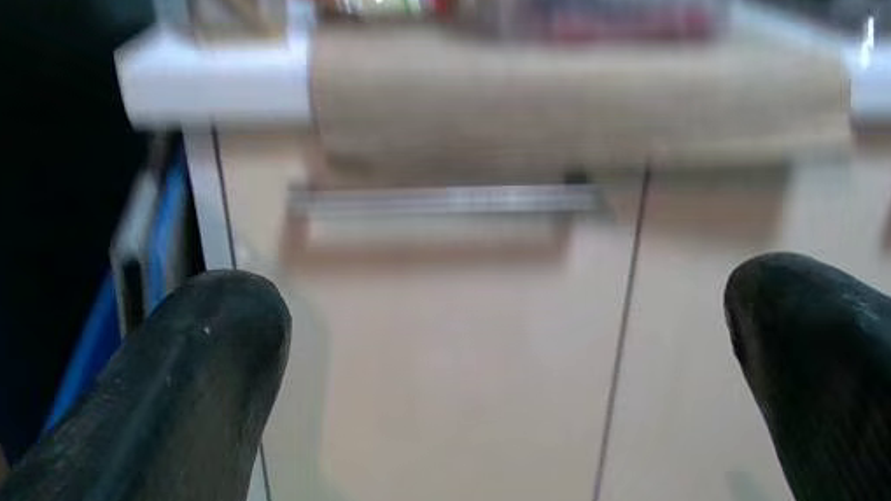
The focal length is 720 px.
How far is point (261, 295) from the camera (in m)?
0.094
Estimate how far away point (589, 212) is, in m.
0.493
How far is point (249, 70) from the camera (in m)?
0.411
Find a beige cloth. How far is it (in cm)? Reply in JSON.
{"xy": [408, 97], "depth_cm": 41.8}
